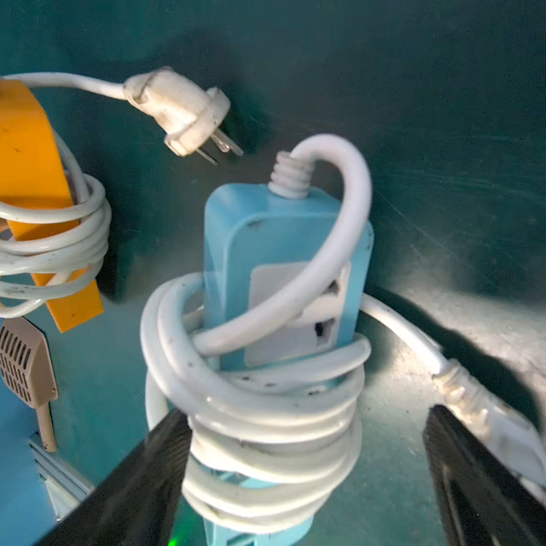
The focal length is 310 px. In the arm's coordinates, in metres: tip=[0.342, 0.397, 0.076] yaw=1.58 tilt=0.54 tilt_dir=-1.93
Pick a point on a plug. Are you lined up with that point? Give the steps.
Plug: pixel (189, 110)
Going straight down, the gripper lands at: (306, 426)
Error right in the image ≈ -0.071 m
Error up in the image ≈ 0.095 m
Image right, in the arm's axes = (cos(yaw), sin(yaw)) = (cos(1.58), sin(1.58)) = (-0.009, 1.000)
Image up, in the arm's axes = (-sin(yaw), cos(yaw)) = (-1.000, -0.009)
Move = error right × image right + error up × image up = -0.071 × (-0.009, 1.000) + 0.095 × (-1.000, -0.009) = (-0.094, -0.072) m
Goal = tip + move = (0.342, 0.397) + (-0.094, -0.072) = (0.248, 0.325) m
Length of the move = √((-0.094)² + (-0.072)²) = 0.118 m
Lined up (within 0.02 m)? 0.118 ≥ 0.02, so no
